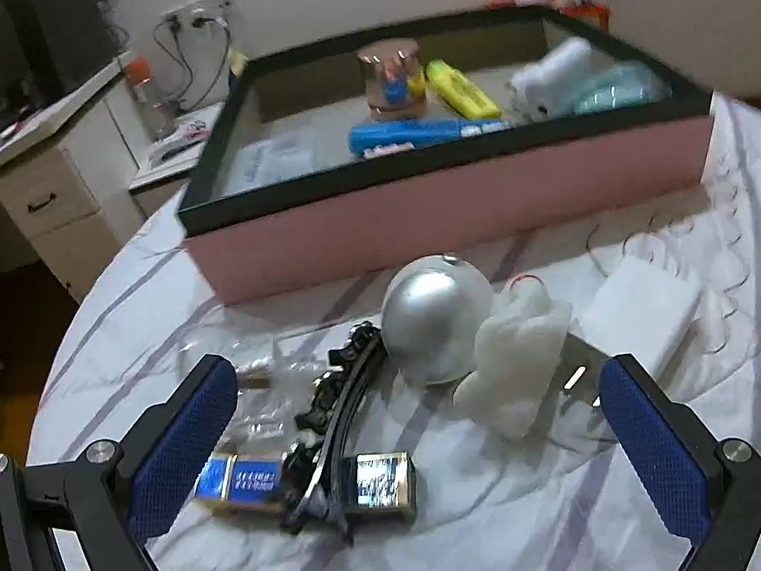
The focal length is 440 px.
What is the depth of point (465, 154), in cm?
18.1
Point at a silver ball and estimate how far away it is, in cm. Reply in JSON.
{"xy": [438, 301], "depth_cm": 14.1}
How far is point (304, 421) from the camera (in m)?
0.13
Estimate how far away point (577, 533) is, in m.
0.10
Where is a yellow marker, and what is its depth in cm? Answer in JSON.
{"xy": [454, 86], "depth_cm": 31.6}
